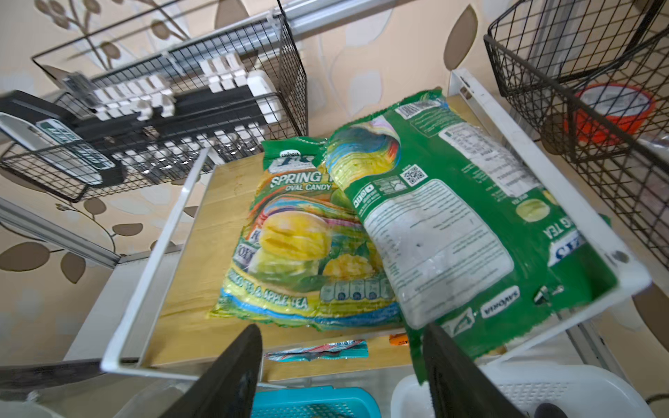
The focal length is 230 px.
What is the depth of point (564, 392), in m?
0.289
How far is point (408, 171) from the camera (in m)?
0.142
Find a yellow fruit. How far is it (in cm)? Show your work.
Pixel: (296, 237)
Edges: (261, 230), (331, 241)
Size in pixels = sqrt((331 - 261)^2 + (241 - 230)^2) = 71 px
True size ≈ 4.8 cm
Distance = focal length * true size / size in pixels = 230 * 4.8 / 71 = 15.5 cm
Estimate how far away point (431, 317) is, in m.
0.108
